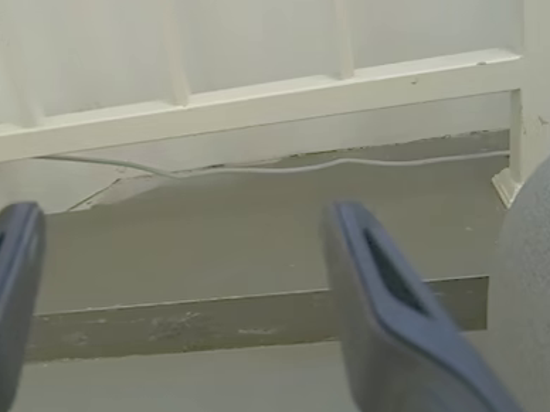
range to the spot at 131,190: 104.4 cm.
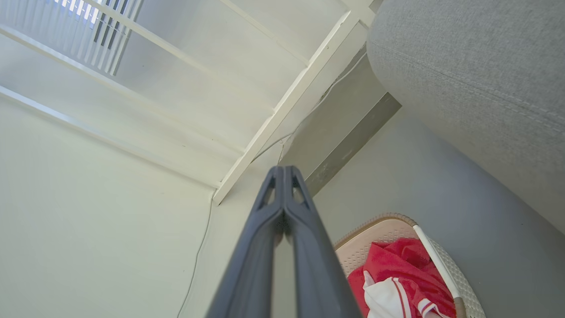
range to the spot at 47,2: 69.9 cm.
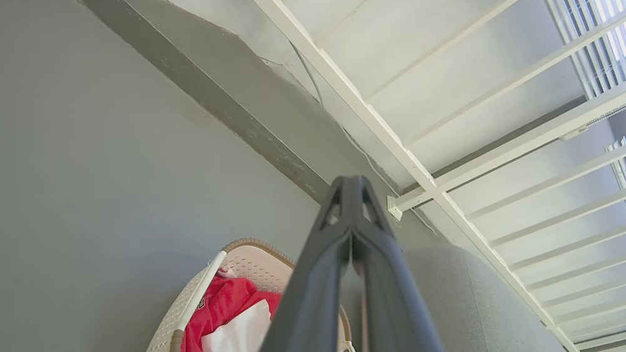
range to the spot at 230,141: 74.4 cm.
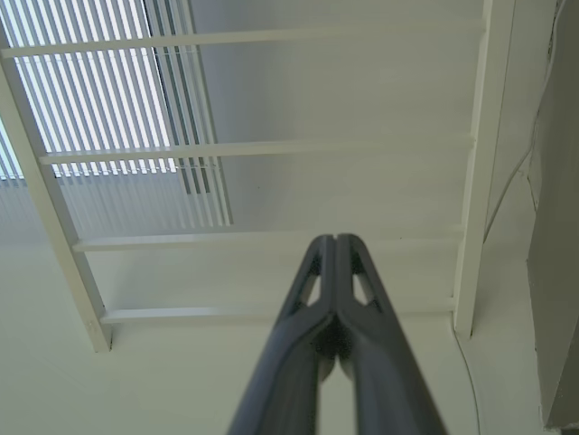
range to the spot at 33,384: 106.6 cm.
